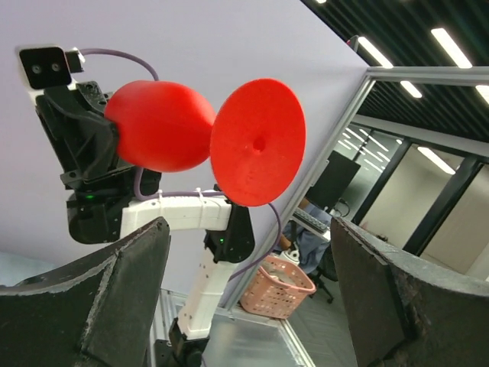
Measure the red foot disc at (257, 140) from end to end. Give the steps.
Physical size ≈ 7.0 cm
Endpoints: (257, 79), (257, 206)
Size in the image = 206 - 79 = 127 px
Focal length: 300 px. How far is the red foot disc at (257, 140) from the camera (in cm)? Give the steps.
Distance from the camera = focal length * physical size / size in the image = 300 * 7.0 / 127 = 16.5 cm
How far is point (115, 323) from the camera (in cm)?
8.9
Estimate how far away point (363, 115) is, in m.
5.460
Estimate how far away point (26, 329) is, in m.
0.056
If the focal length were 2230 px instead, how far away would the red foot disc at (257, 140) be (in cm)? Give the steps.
Distance from the camera = focal length * physical size / size in the image = 2230 * 7.0 / 127 = 122.9 cm
